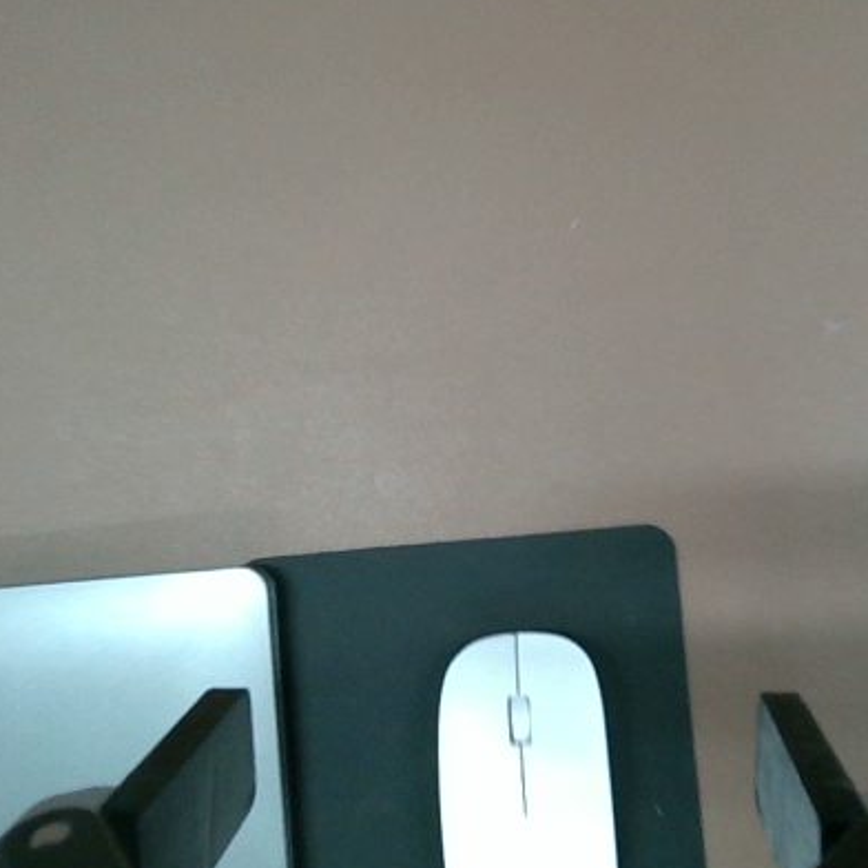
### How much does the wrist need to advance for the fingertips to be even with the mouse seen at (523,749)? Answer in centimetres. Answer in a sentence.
Moving straight along its axis, the tool tip reaches the level of the mouse seen at (523,749) after 13.0 cm.

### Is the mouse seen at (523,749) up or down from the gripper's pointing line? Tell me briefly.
It's down in the gripper's frame.

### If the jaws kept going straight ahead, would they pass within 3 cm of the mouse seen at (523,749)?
Nope

